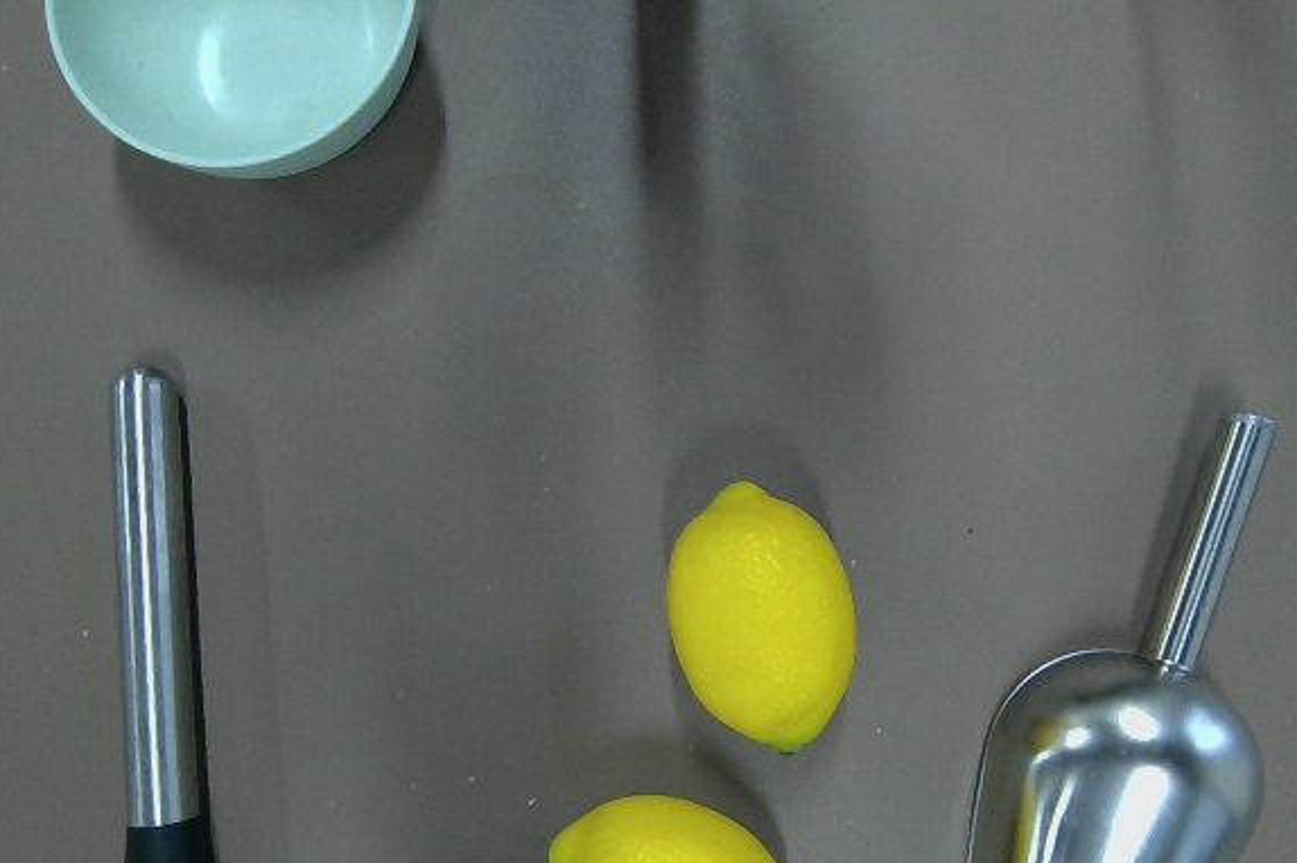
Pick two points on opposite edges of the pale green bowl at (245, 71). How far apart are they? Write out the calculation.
Actual size ≈ 12.1 cm
Edges: (62, 71), (407, 71)
Apparent size = 407 - 62 = 345 px
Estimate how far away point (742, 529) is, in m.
0.349
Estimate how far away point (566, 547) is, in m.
0.404
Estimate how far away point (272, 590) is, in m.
0.408
